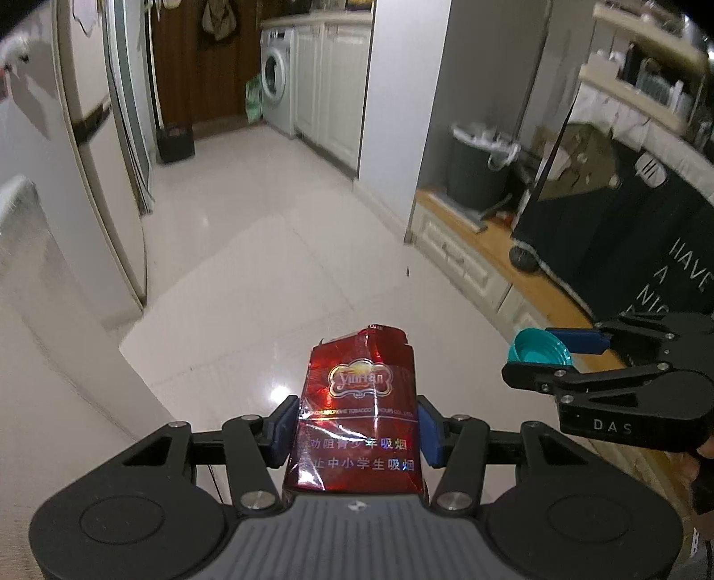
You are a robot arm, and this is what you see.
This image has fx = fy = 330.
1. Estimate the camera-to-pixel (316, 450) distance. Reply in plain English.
Around 0.11 m.
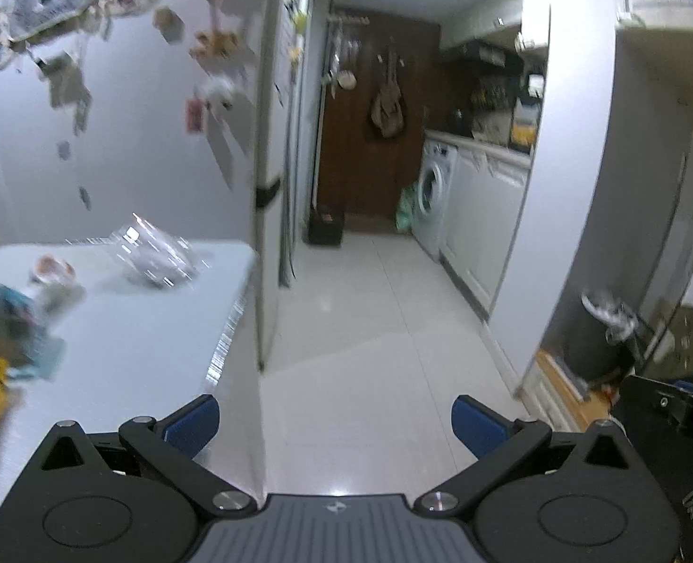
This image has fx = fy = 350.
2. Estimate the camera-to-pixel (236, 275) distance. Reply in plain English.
Around 0.41 m.
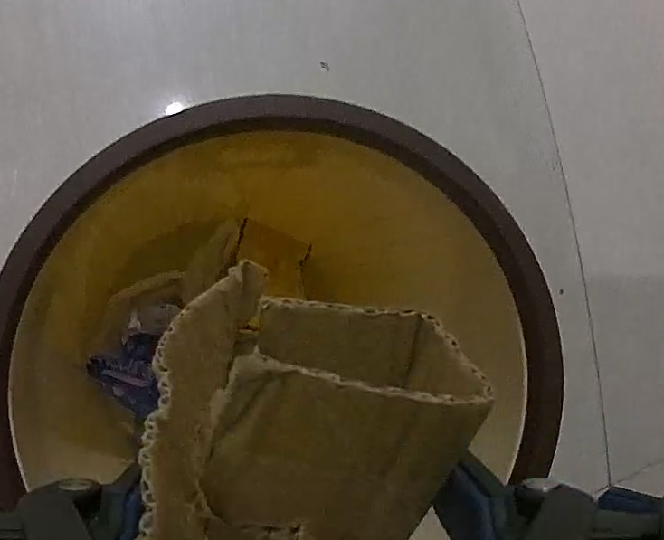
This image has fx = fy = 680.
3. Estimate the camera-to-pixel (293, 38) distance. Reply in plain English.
Around 0.54 m.
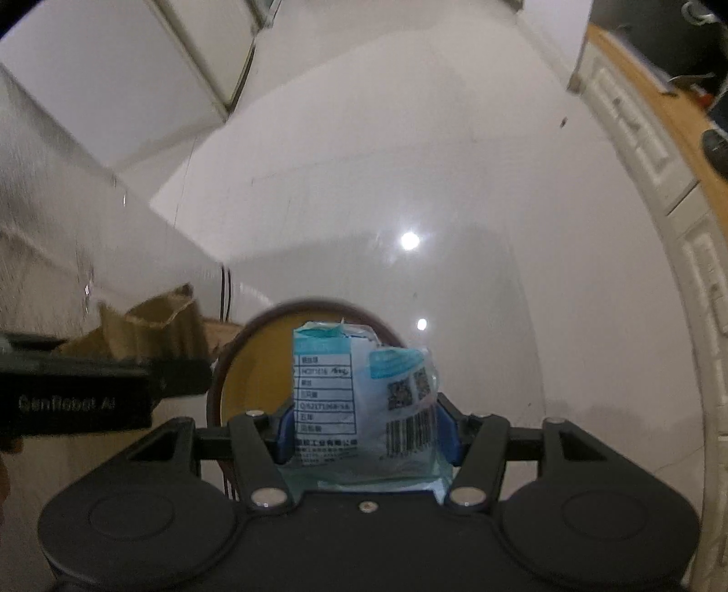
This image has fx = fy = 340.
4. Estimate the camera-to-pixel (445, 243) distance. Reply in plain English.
Around 0.65 m.
